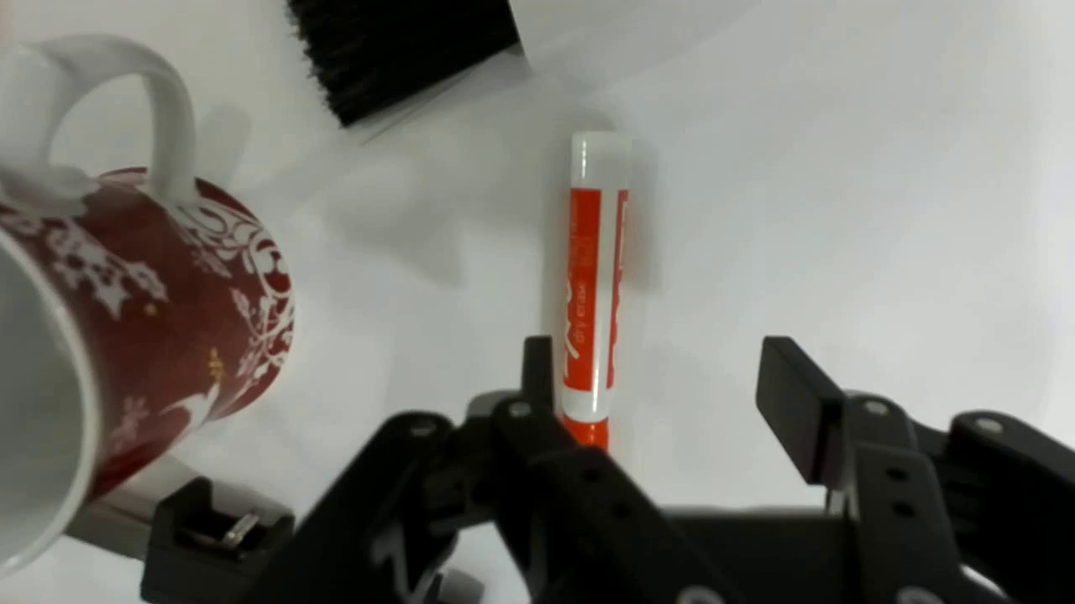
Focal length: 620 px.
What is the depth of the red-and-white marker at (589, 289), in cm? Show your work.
Actual size ~ 1.6 cm
Edge pixels: (566, 288), (618, 291)
Size in the image = sqrt((618 - 566)**2 + (291 - 288)**2) = 52 px
Distance from the camera = focal length * actual size / size in the image = 620 * 1.6 / 52 = 19.1 cm
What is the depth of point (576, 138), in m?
0.19
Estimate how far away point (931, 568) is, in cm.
7.4
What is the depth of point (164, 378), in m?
0.15
